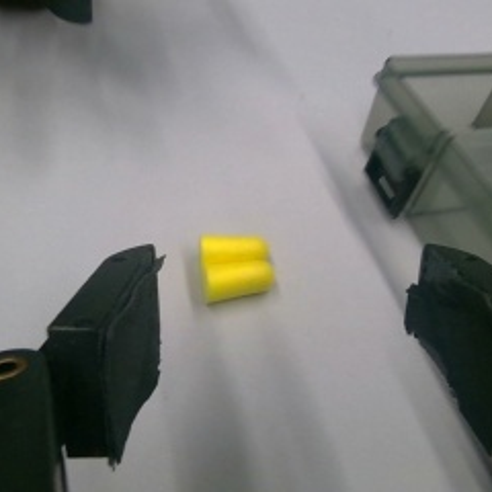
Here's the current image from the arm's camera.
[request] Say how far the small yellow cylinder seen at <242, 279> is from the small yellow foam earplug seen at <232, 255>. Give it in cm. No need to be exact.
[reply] My estimate is 1 cm.
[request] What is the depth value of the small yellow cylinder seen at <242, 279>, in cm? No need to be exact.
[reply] Maybe 15 cm.
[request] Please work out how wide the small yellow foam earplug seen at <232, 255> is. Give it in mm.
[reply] I'd put it at 24 mm.
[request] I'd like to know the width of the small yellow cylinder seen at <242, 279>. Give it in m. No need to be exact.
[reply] About 0.01 m.
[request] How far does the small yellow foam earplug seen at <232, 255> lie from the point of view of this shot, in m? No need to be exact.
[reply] Depth: 0.15 m.
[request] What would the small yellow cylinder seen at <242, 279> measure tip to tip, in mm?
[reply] Maybe 24 mm.
